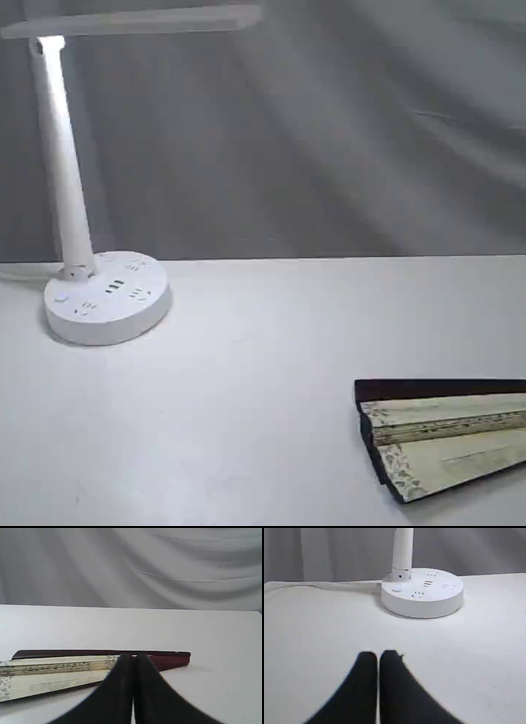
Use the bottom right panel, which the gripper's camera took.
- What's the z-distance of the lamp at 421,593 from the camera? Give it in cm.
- 57.6 centimetres
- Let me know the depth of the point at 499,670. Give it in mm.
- 455 millimetres
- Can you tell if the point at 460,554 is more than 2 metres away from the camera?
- no
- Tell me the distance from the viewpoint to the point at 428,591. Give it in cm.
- 58.1 centimetres
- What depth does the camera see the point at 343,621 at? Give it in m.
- 0.557 metres
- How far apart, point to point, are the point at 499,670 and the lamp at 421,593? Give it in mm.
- 184 millimetres
